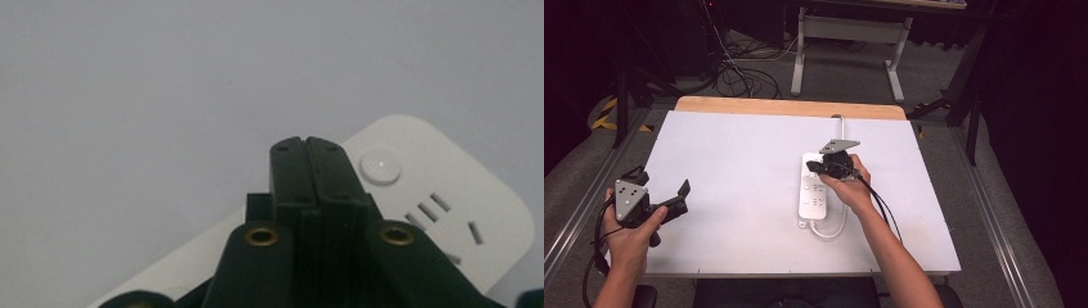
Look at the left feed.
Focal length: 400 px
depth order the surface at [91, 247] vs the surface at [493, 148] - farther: the surface at [493, 148]
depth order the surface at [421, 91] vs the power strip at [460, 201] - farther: the surface at [421, 91]
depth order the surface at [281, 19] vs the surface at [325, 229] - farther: the surface at [281, 19]
